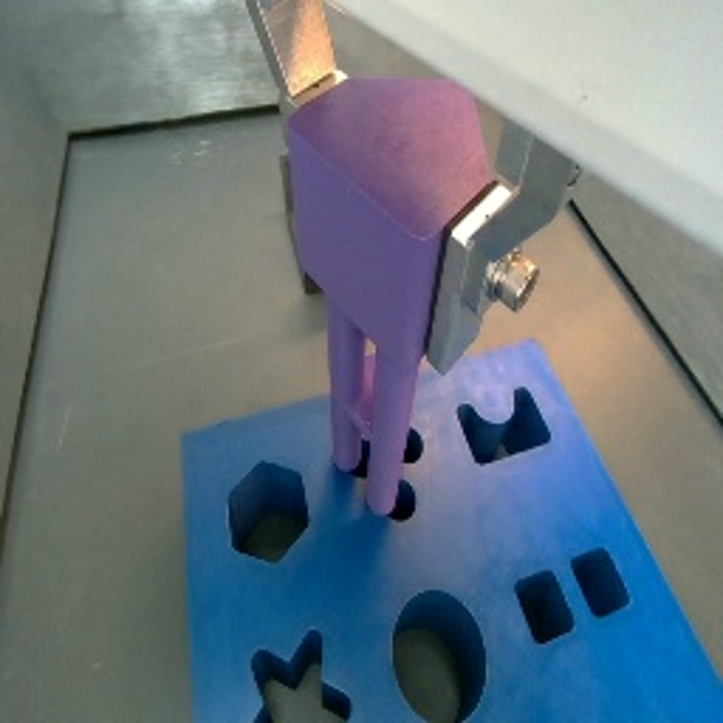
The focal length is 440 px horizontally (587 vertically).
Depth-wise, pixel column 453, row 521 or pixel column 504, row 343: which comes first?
Pixel column 453, row 521.
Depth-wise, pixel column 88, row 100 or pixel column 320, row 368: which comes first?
Pixel column 320, row 368.
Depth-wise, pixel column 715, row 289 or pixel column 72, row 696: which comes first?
Pixel column 72, row 696.
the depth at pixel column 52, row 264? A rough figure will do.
377 mm.
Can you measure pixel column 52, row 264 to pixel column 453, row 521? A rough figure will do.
366 mm.
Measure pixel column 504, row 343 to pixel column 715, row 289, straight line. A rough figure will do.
172 mm.
